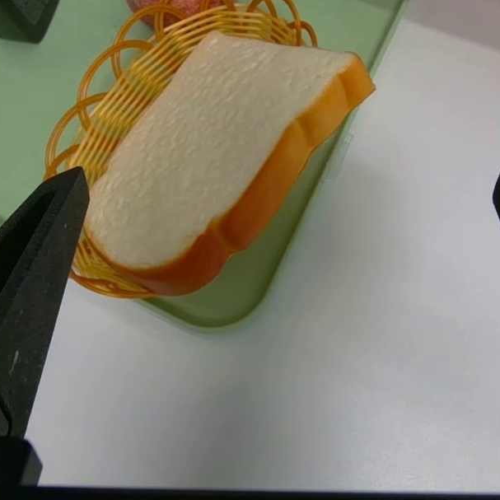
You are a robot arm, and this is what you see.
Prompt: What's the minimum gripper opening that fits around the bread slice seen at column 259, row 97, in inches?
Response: The bread slice seen at column 259, row 97: about 5.1 inches.

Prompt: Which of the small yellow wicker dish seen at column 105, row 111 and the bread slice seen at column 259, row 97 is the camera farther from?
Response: The small yellow wicker dish, by depth.

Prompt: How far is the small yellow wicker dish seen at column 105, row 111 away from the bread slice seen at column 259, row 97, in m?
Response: Close to 0.093 meters.

